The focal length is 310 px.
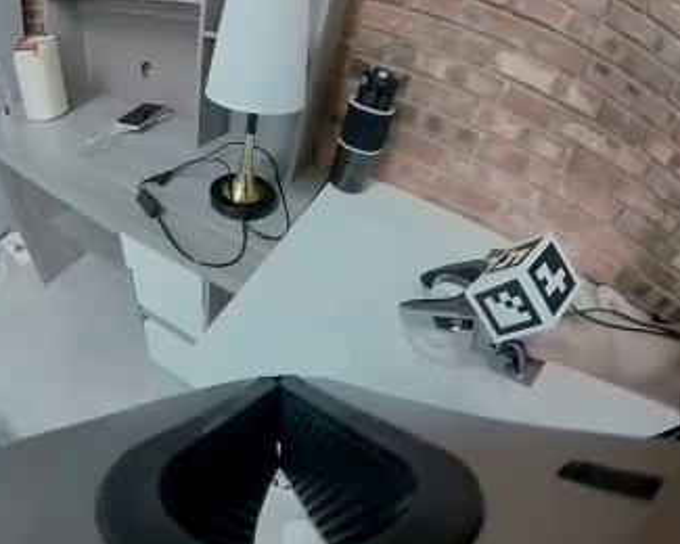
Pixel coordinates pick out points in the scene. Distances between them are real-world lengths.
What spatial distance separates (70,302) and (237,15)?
4.021 feet

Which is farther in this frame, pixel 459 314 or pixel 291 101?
pixel 291 101

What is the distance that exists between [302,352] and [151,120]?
72.9 centimetres

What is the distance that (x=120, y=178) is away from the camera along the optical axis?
0.519m

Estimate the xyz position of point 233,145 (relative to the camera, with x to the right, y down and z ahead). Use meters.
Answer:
(-0.264, -0.320, 0.723)

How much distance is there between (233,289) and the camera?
1.483 ft

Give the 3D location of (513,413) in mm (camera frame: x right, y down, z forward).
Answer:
(252, 204, 432)

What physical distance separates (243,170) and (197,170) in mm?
157

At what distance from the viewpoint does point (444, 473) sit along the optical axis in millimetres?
59

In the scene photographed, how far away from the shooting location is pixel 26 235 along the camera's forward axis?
2.552 feet

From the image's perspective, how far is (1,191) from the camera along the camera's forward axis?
0.883 metres

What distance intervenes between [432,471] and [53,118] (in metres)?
1.066

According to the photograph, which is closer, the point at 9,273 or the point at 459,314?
the point at 459,314

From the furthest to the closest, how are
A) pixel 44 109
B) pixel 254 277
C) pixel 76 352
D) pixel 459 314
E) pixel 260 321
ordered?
pixel 76 352 > pixel 44 109 > pixel 254 277 > pixel 260 321 > pixel 459 314

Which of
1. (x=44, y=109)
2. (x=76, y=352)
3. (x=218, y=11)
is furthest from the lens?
(x=76, y=352)

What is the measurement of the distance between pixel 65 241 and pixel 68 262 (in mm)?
112

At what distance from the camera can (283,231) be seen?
0.560 m

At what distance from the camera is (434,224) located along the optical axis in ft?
2.273

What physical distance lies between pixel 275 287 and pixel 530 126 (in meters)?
0.598

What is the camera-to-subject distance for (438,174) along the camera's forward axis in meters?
0.709

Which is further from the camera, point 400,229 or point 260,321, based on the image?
point 400,229

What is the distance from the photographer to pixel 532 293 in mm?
274

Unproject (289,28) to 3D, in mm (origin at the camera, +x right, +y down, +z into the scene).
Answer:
(-56, -330, 350)
